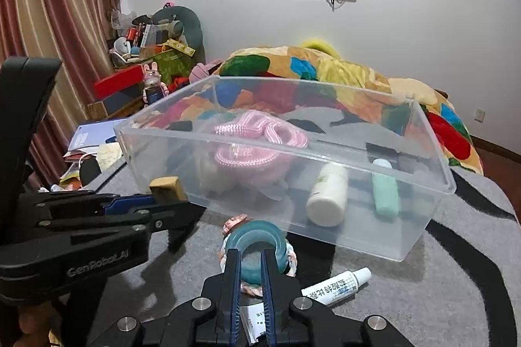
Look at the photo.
Camera-to-white bottle range?
[A] 13.4 cm
[B] 6.1 cm
A
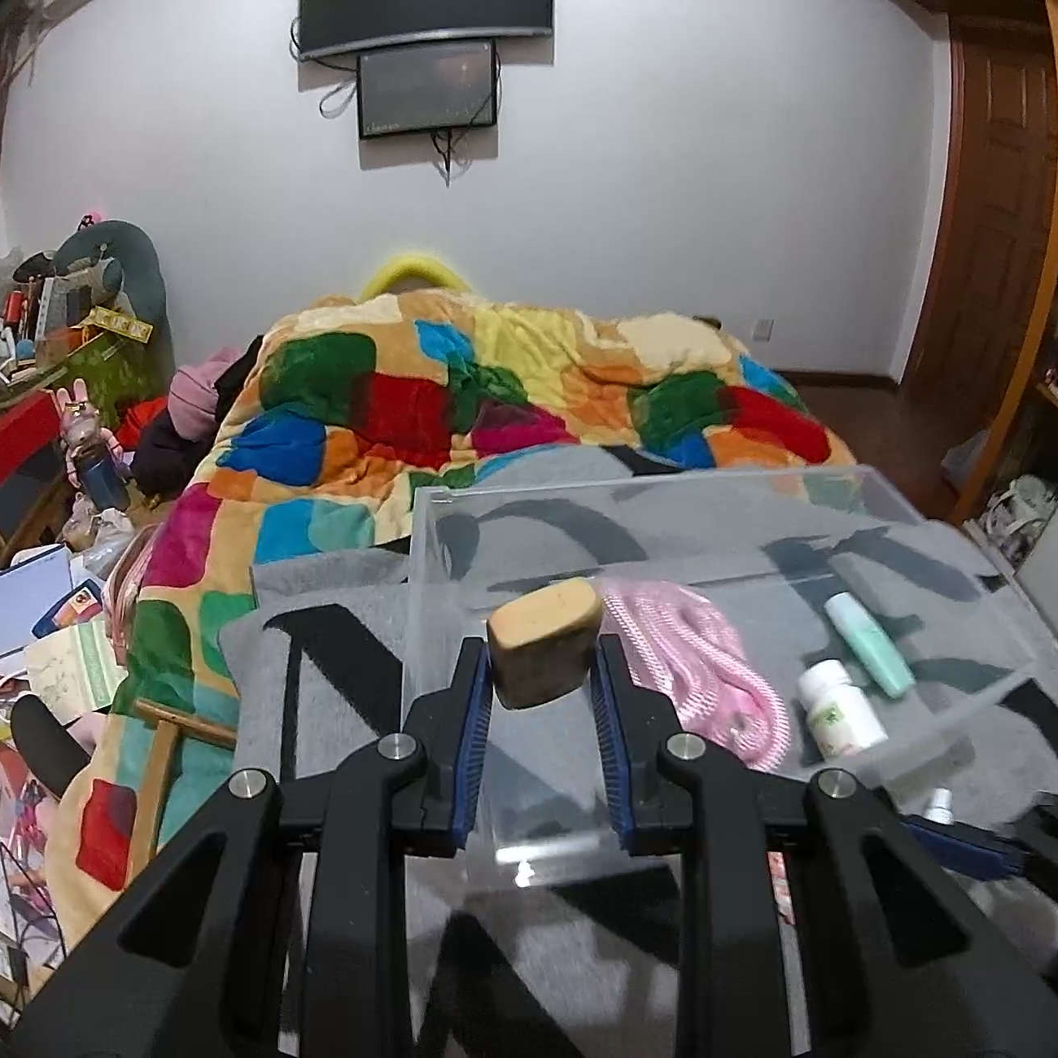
Camera-to-white bottle range?
[A] 28.3 cm
[B] 17.8 cm
B
